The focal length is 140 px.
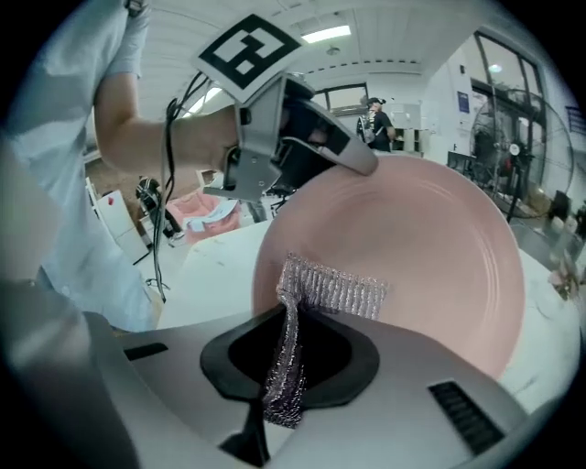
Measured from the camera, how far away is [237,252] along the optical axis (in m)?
0.272

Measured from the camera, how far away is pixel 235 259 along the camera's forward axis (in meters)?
0.257

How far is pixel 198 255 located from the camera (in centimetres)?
27.7

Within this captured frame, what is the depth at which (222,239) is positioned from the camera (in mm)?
313

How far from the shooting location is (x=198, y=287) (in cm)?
21.2

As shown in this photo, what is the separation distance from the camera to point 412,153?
5.753 feet

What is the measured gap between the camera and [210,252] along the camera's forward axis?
0.918 ft

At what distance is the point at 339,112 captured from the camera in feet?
8.146
